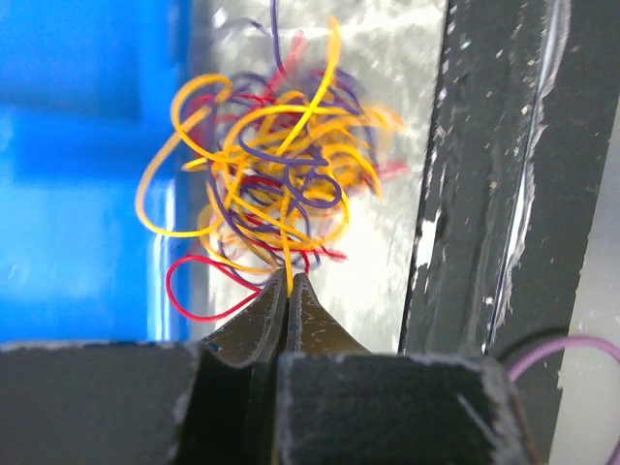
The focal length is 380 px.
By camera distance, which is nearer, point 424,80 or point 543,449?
point 424,80

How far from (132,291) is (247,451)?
0.685 feet

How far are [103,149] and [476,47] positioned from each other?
21.7 cm

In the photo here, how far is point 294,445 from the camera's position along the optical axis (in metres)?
0.029

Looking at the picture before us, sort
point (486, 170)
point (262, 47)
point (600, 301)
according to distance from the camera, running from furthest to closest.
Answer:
point (600, 301), point (486, 170), point (262, 47)

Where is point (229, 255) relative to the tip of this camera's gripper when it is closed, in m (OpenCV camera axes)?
(-0.045, -0.005, 0.095)

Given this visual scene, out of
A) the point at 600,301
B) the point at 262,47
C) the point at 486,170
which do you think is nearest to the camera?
the point at 262,47

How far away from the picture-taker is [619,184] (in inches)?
9.89

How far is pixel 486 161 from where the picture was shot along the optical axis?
0.802 ft

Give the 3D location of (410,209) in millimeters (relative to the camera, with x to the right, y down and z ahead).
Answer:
(67, -17, 249)

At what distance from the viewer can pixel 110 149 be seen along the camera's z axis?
151mm

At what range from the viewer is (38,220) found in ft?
0.759

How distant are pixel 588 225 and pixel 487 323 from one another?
9.4 cm

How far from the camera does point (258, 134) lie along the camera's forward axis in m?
0.224

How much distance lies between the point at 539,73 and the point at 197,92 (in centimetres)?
21.1

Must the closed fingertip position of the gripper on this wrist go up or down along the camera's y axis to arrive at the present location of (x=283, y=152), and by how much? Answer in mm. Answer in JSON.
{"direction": "up", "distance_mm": 63}

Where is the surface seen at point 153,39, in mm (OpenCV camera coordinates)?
(-70, -88, 169)

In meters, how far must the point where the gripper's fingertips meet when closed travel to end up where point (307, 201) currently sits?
0.073

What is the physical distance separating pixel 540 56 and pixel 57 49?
0.288m

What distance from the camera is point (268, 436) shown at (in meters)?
0.068

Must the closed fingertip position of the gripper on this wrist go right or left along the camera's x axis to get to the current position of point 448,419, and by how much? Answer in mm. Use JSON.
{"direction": "right", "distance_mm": 17}

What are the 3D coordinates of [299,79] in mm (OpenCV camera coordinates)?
(-5, -94, 229)

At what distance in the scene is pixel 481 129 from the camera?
0.241 meters

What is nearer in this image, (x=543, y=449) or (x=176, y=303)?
(x=176, y=303)

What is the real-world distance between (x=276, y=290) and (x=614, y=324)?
0.921 ft

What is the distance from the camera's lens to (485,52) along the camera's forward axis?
9.13 inches

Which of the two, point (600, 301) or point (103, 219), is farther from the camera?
point (600, 301)
